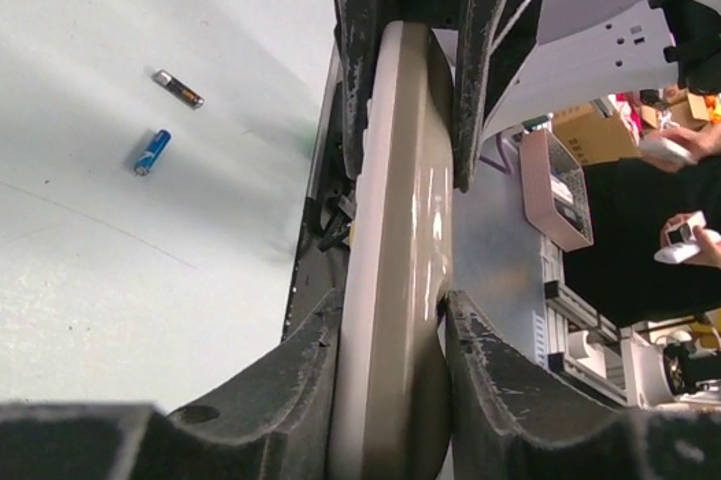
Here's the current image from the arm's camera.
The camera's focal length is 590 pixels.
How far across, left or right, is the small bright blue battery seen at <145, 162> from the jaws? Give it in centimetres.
Left 19.6 cm.
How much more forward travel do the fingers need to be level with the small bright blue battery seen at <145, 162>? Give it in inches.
9.6 in.
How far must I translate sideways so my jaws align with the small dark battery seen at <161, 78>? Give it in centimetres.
Left 19.9 cm.
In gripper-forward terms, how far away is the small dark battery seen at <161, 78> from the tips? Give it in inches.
12.6 in.
